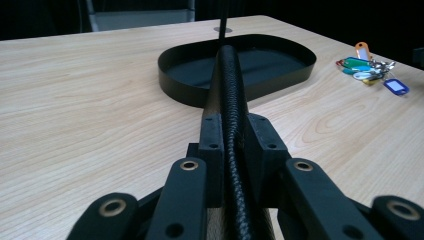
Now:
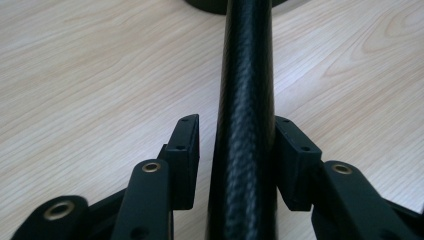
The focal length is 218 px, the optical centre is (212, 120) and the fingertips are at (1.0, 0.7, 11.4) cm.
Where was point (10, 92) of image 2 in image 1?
out of view
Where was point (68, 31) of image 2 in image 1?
[57, 105]
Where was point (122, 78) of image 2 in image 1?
[103, 148]
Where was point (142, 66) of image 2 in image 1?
[124, 139]
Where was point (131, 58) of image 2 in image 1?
[114, 132]
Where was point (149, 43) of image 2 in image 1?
[133, 122]
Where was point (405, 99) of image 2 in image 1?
[337, 177]
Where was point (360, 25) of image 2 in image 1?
[298, 124]
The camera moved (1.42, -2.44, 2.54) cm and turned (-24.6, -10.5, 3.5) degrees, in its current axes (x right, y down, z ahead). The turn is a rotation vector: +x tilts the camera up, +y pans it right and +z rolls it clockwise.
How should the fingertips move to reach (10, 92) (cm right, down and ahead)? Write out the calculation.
Match in image 1: out of view, so can't triangulate
Estimated depth: about 20.2 cm
Right of the camera: about -18.9 cm
Down from the camera: about -2.6 cm
From the fingertips = (right, down, depth) - fingertips = (-18.9, -2.6, 20.2) - (1.0, 0.7, 11.4) = (-19.9, -3.3, 8.8) cm
If I closed now, would that point be between the fingertips? no
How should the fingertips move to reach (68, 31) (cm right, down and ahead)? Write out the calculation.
Match in image 1: (57, 105)
Lens distortion: small
Corrected for the turn = (57, 105) rotated by (24.6, 10.5, -3.5) degrees = (94, 18)
Disparity in x = 94 - 68 = 26 px
Pixels from centre = 94 - 212 = -118 px
Depth = (focal length * move right - pixels from centre * move ahead) / disparity = (218 * 1.42 - (-118) * 2.54) / 26 = (309.56 - (-299.72)) / 26 = 609.28 / 26 = 23.4 cm
Right of the camera: about -15.6 cm
Down from the camera: about -9.7 cm
From the fingertips = (right, down, depth) - fingertips = (-15.6, -9.7, 23.4) - (1.0, 0.7, 11.4) = (-16.6, -10.4, 12.0) cm
If I closed now, would that point be between the fingertips? no
